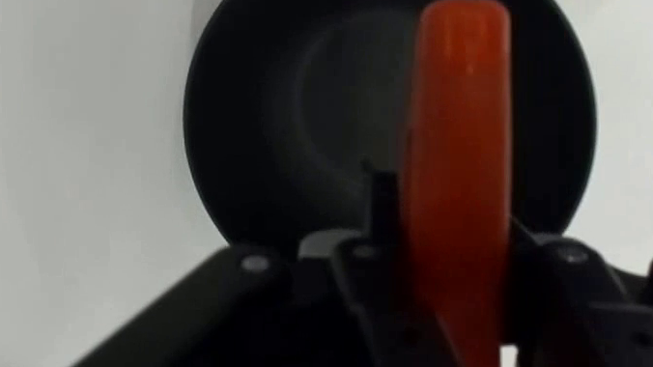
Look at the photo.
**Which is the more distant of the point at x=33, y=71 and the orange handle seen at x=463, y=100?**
The more distant is the point at x=33, y=71.

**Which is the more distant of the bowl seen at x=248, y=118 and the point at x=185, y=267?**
The more distant is the point at x=185, y=267.

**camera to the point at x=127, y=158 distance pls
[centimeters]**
36.8 cm or so.

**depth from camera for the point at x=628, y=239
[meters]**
0.346 m.

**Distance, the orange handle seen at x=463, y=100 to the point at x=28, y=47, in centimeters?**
28.8 cm

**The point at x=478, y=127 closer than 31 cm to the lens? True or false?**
True

